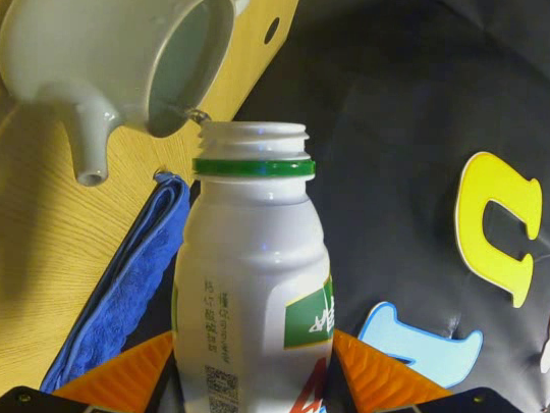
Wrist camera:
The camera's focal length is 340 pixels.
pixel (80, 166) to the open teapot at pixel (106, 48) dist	3 cm.
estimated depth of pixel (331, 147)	53 cm.
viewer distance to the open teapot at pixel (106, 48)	6 cm.
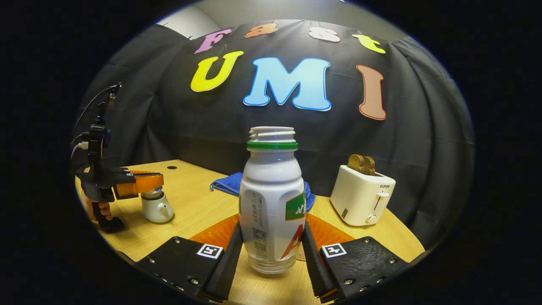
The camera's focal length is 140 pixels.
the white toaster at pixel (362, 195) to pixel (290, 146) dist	29 cm.
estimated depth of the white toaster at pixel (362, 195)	26 cm.
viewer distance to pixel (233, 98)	53 cm.
